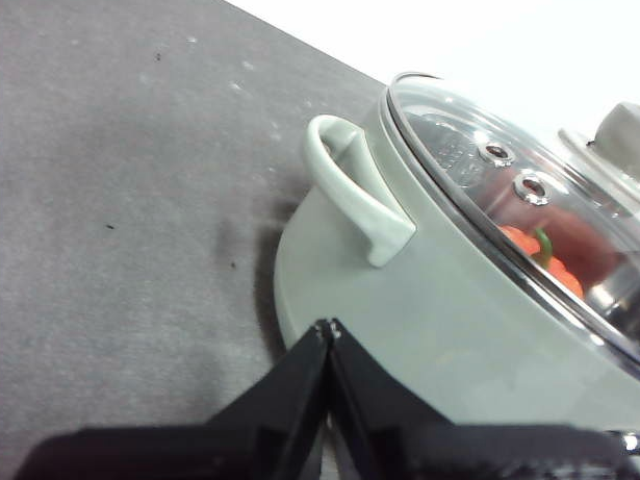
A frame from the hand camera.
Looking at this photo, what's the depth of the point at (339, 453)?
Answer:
105 mm.
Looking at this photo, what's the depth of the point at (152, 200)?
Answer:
305 mm.
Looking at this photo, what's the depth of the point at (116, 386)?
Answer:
209 mm.
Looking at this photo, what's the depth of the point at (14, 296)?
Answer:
215 mm.
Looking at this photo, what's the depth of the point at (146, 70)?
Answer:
420 mm.
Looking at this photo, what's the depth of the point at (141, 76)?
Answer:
408 mm.
